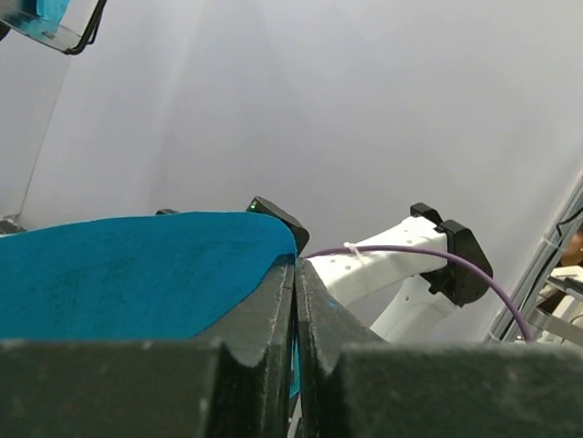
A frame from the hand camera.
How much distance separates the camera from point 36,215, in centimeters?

About 98.9 cm.

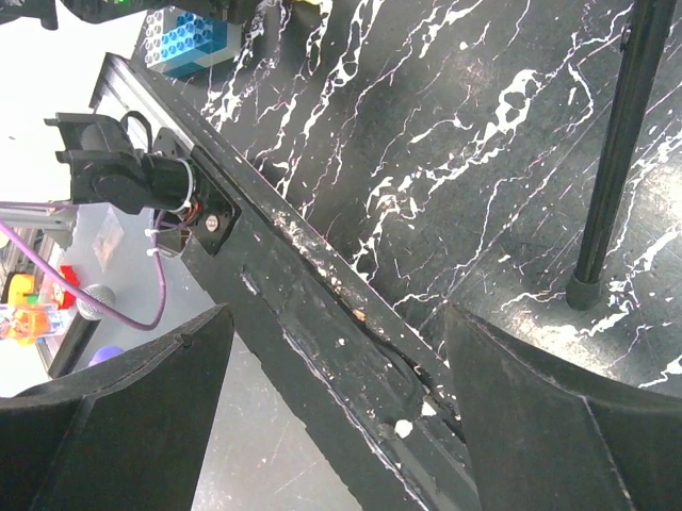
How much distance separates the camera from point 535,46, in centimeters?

About 28.4 cm.

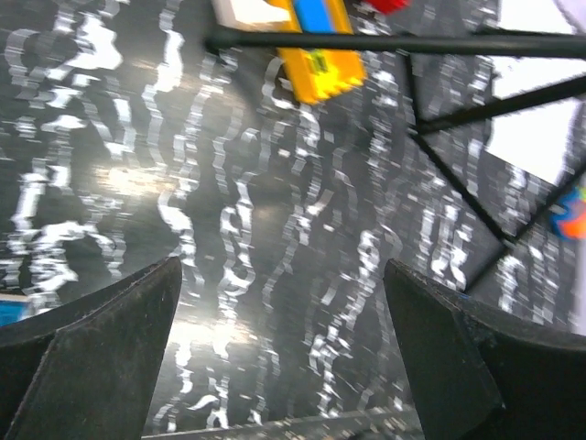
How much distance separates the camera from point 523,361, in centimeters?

About 6.3 cm.

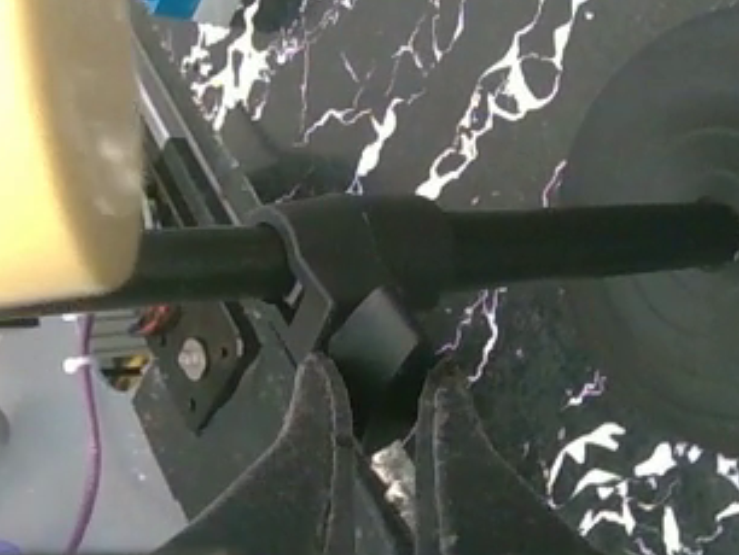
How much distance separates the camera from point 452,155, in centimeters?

About 32.9 cm.

